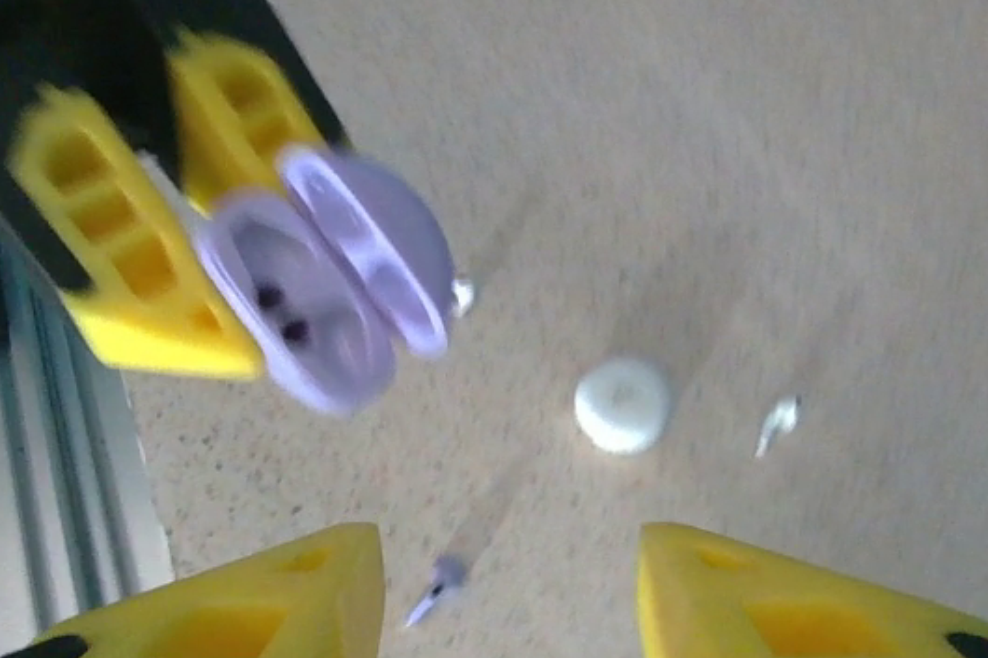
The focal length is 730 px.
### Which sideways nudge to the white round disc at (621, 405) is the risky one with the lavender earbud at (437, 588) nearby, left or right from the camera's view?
Left

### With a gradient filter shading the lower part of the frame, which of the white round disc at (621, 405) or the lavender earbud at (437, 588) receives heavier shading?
The lavender earbud

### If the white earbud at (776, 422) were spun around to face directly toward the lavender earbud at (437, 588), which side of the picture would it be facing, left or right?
Left

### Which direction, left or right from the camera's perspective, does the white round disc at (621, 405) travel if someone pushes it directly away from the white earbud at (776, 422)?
Left

